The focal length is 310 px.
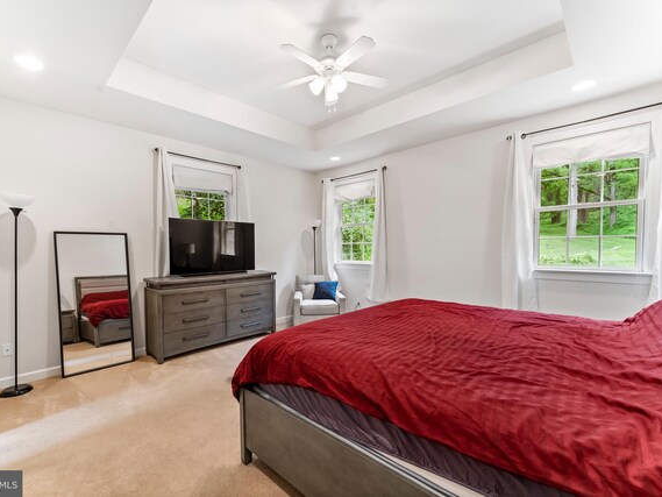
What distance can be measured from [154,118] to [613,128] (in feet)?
14.5

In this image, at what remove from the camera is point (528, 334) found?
187 centimetres

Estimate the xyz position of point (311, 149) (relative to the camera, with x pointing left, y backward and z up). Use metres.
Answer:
(0.29, -4.27, 1.37)

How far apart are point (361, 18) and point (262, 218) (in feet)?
9.85

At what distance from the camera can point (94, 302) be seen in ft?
9.96

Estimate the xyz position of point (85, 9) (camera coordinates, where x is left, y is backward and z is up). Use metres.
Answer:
(1.44, -1.73, 1.40)

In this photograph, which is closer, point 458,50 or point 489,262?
point 458,50

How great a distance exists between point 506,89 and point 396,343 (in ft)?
8.19

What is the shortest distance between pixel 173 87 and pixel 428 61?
2.40 meters

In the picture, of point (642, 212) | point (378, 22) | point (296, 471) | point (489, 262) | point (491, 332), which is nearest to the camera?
point (296, 471)

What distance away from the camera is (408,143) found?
4.11 meters

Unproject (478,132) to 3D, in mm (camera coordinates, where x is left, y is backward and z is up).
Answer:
(-1714, -3718, 1364)

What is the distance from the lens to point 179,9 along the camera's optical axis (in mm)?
2082

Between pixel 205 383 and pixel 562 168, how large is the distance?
13.6 feet

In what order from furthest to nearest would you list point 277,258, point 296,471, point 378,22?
point 277,258, point 378,22, point 296,471

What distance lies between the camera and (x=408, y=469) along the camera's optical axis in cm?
112

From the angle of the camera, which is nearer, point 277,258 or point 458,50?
point 458,50

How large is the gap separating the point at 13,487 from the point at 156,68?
10.3ft

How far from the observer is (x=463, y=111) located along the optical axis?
3173 millimetres

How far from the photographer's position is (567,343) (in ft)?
5.53

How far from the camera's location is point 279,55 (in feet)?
8.66

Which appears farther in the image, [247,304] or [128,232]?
[247,304]

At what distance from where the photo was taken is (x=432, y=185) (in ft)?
13.4
